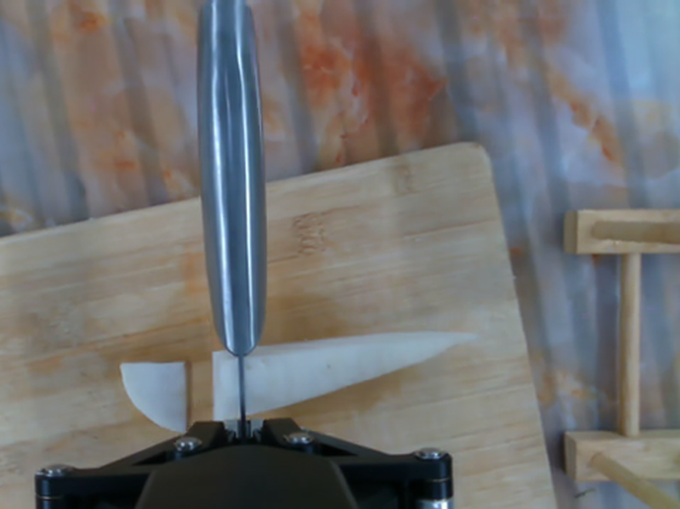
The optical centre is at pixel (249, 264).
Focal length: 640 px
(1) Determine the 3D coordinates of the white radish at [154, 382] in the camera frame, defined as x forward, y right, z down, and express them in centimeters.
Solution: [30.9, -4.6, 5.7]
